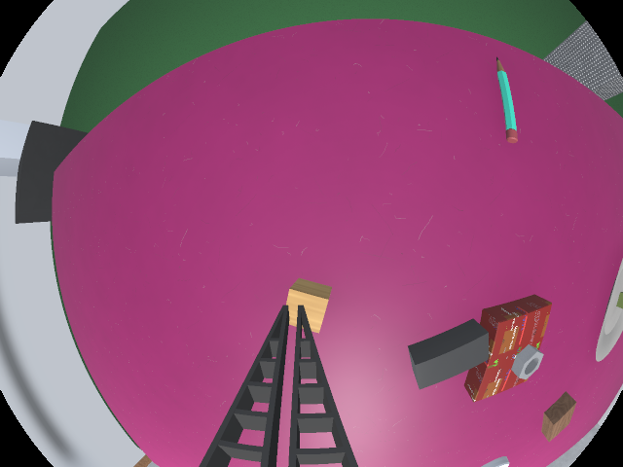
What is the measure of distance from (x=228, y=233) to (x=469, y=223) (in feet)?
0.597

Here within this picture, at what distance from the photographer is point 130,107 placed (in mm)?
179

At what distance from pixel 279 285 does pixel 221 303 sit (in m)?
0.058

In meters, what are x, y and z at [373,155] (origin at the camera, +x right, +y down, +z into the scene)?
(0.042, -0.053, 0.137)

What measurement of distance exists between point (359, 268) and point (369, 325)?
0.045 meters

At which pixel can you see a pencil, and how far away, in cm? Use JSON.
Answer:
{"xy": [507, 104], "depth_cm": 10.3}

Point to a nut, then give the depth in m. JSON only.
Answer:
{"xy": [520, 359], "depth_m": 0.092}

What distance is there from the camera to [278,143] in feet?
0.486

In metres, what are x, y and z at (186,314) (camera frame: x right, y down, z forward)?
(-0.122, 0.079, 0.176)

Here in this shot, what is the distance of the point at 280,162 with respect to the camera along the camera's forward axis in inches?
5.86

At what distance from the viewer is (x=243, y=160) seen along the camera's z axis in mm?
154

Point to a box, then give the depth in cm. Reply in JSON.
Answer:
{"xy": [506, 343], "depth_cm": 10.1}

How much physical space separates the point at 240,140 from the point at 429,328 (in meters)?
0.206

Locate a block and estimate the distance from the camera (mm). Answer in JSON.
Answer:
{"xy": [311, 300], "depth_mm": 126}

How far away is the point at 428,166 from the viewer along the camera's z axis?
5.14 inches

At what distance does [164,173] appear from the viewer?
170 mm

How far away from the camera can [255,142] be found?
15.1cm

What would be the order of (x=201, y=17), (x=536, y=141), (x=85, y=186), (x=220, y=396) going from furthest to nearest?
1. (x=201, y=17)
2. (x=85, y=186)
3. (x=220, y=396)
4. (x=536, y=141)

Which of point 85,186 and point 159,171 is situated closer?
point 159,171

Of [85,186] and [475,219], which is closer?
[475,219]

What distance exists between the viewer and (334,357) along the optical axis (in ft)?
0.500
